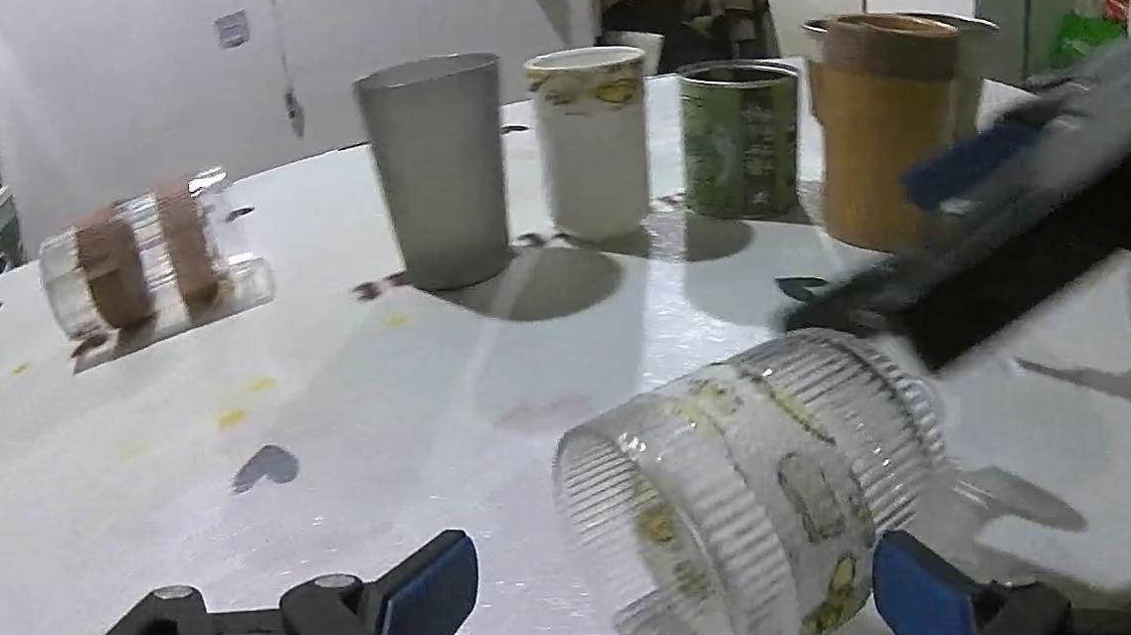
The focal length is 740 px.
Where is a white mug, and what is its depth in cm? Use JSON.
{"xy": [589, 95], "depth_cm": 35.5}
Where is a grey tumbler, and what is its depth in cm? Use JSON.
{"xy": [429, 113], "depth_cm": 31.9}
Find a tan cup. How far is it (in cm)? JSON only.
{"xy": [893, 91], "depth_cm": 33.5}
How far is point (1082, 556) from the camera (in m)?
0.203
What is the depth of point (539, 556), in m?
0.219
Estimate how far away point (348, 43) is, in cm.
109.7
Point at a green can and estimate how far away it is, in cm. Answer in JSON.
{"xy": [738, 109], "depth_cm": 39.3}
